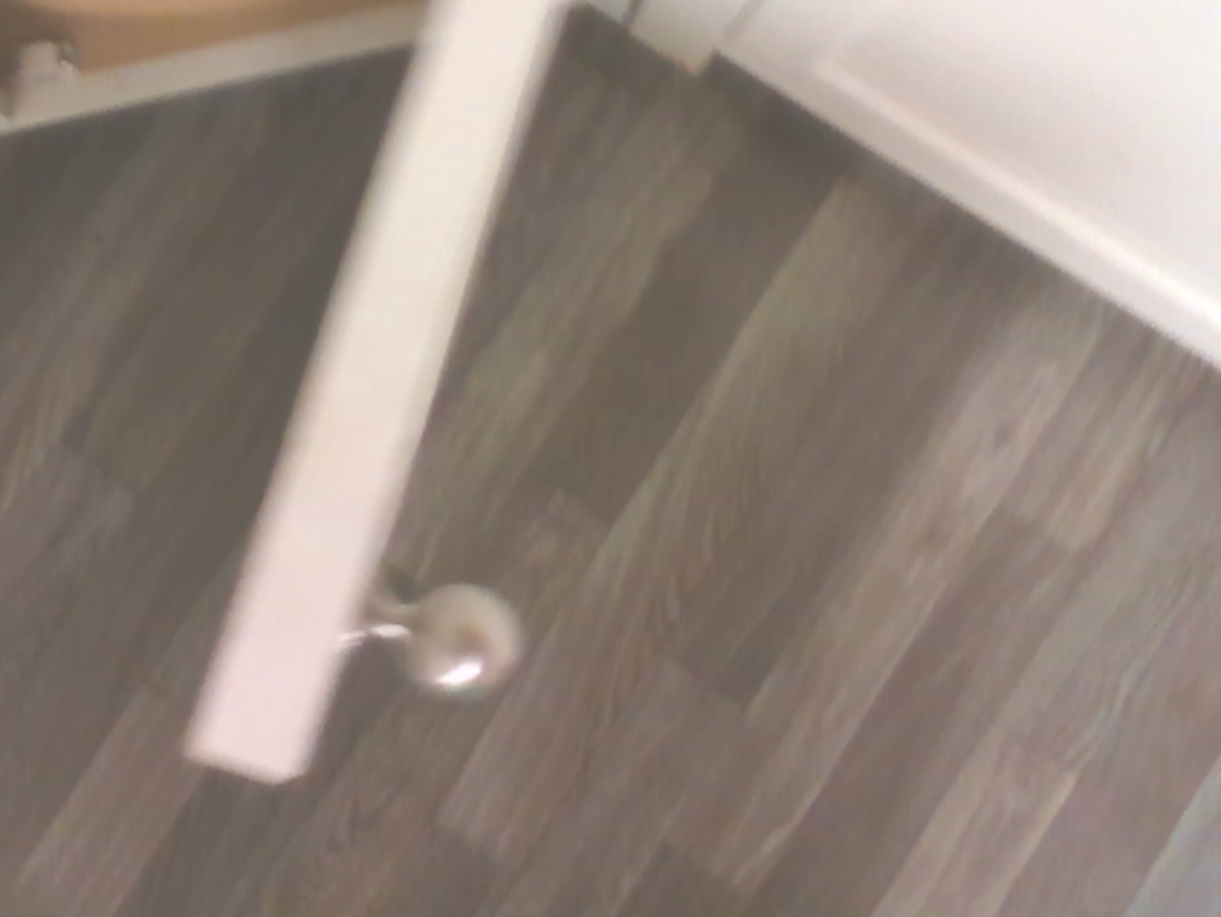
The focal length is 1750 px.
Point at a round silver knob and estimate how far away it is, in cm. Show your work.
Pixel: (458, 643)
Opposite edges: (411, 683), (466, 585)
Size in pixels = sqrt((466 - 411)^2 + (683 - 585)^2) = 112 px
Actual size: about 2.2 cm
Depth = focal length * actual size / size in pixels = 1750 * 2.2 / 112 = 34.4 cm
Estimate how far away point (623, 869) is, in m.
1.069
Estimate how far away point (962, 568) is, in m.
1.081
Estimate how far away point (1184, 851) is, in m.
1.069
